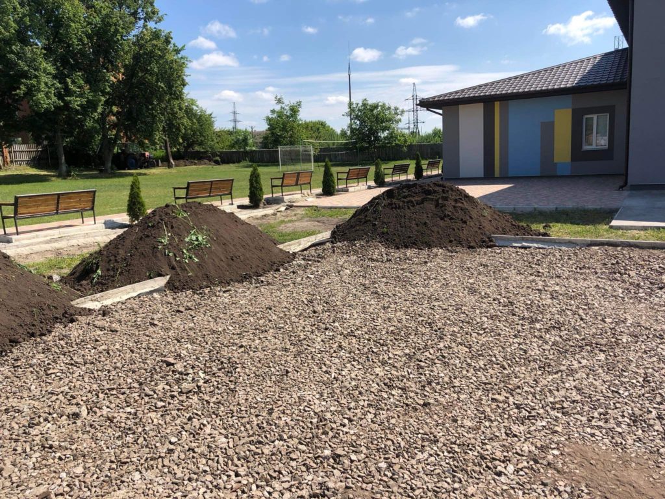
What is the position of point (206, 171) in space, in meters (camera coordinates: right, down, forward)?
(-9.85, -6.10, 40.62)

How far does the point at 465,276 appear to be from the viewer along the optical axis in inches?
259

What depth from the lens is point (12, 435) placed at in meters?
3.21

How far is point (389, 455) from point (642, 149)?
14408mm

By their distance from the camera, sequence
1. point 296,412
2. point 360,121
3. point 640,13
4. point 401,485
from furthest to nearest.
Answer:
point 360,121 > point 640,13 > point 296,412 > point 401,485

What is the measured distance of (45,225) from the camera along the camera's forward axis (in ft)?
40.4

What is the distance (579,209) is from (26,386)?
10941 mm

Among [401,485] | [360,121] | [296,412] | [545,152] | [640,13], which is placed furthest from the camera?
[360,121]

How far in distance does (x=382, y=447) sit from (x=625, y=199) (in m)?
11.8

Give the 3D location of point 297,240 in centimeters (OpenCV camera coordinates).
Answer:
(-58, -15, 873)

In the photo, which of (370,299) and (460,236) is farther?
(460,236)

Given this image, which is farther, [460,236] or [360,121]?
[360,121]

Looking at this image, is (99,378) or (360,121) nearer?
(99,378)

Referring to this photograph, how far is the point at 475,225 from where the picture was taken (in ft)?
28.2

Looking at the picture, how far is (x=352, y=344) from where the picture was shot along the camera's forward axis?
450 centimetres

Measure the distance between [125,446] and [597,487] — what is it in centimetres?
260

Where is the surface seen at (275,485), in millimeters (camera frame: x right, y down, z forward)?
(-298, 1222, 2705)

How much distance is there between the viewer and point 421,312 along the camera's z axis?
5.26 m

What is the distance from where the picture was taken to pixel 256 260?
292 inches

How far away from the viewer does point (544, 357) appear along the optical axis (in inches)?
162

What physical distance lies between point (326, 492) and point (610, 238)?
7371mm

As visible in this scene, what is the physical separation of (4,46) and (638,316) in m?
33.7

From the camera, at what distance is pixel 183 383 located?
384 centimetres
